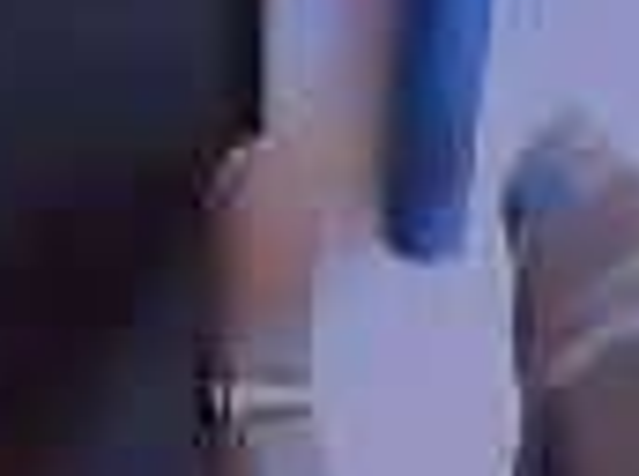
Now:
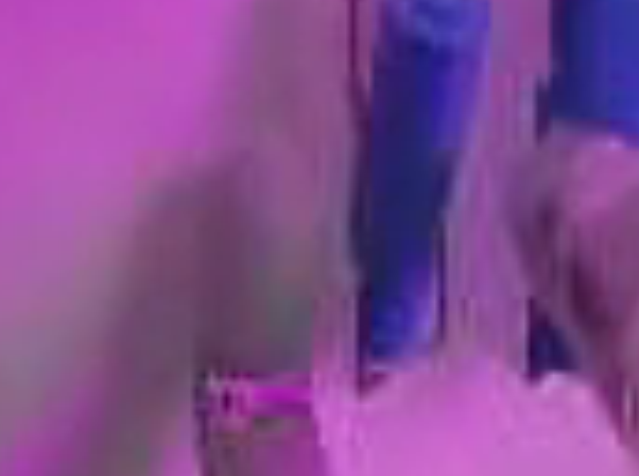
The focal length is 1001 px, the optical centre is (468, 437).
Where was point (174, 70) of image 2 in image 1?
out of view
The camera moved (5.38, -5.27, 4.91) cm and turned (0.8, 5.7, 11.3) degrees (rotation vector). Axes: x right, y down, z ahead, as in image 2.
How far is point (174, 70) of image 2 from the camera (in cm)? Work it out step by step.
In image 1: out of view, so can't triangulate
Depth by eye: about 12.5 cm
